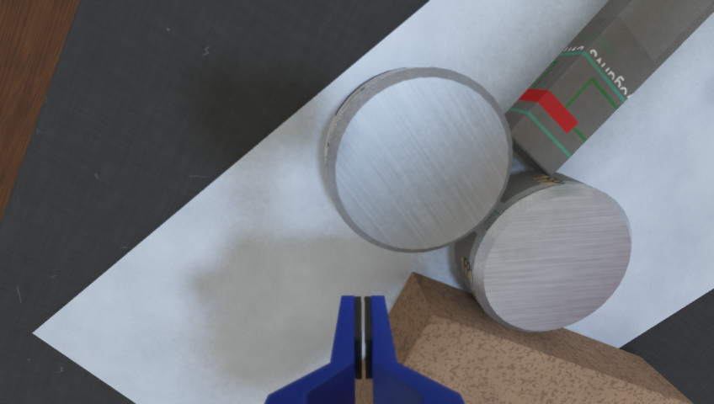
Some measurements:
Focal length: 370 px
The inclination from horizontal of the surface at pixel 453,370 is 0°.
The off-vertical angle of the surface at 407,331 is 0°.
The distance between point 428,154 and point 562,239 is 8 cm.
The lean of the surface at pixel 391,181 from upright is 90°.
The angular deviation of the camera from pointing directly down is 20°.
